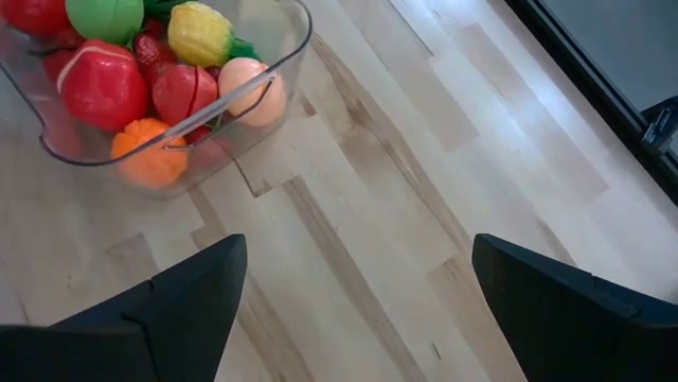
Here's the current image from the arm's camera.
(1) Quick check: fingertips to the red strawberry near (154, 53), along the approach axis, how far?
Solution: 18.7 centimeters in the pointing direction.
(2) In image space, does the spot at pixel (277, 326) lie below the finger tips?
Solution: Yes.
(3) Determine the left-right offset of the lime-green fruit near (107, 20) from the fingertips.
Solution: It's 18.5 centimeters to the left.
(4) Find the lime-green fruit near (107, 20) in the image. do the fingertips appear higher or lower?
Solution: In the image, the fingertips appear lower than the lime-green fruit near (107, 20).
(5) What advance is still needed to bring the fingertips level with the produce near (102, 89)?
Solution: 15.2 centimeters ahead.
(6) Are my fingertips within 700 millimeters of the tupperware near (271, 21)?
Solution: yes
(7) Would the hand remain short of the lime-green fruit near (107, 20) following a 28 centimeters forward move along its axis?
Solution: no
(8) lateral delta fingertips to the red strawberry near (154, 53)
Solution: Close to 15.2 centimeters to the left.
